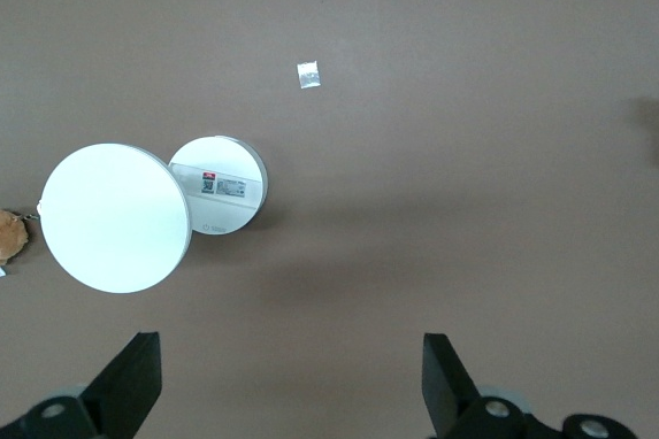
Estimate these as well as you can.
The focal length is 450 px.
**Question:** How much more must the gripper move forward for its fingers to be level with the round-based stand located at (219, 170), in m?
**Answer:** 0.363 m

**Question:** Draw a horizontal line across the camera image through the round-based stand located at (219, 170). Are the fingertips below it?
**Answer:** Yes

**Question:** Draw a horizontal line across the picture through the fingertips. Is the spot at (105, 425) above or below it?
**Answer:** Below

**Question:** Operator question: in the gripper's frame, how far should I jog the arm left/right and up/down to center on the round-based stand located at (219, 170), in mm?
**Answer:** Left by 110 mm; up by 36 mm

